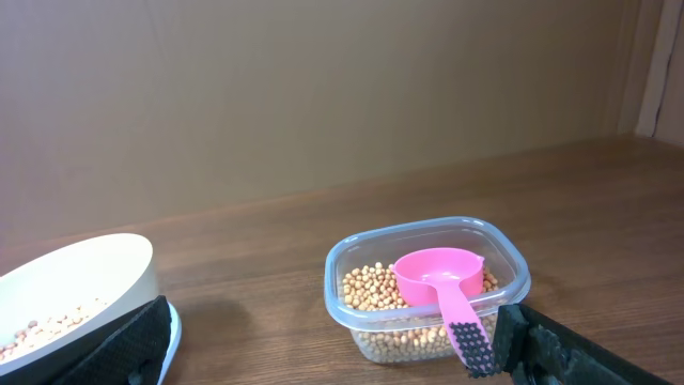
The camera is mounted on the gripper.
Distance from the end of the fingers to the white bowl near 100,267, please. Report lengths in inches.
15.0 inches

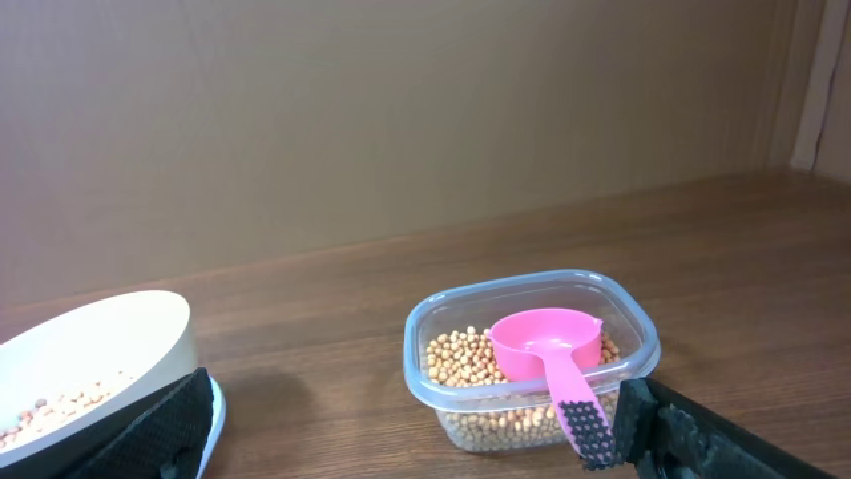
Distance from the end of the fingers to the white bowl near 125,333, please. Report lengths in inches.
15.1 inches

